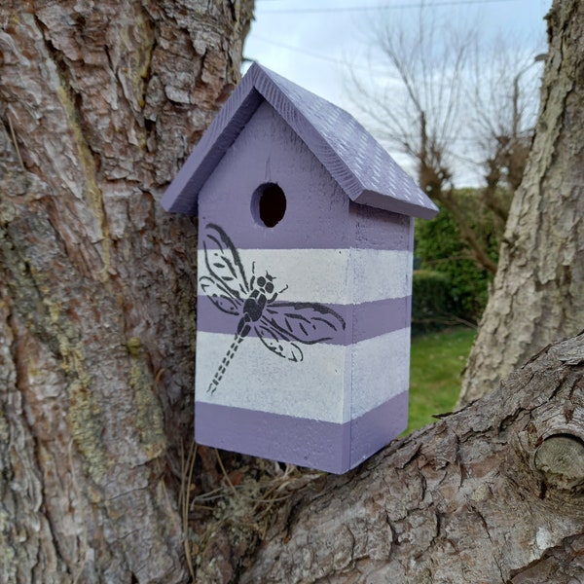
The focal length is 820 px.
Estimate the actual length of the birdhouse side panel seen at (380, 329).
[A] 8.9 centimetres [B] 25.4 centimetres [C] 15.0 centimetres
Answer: [C]
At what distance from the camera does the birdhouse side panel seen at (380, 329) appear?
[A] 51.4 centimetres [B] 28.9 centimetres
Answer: [A]
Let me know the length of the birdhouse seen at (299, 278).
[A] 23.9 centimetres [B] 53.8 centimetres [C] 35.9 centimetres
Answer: [A]
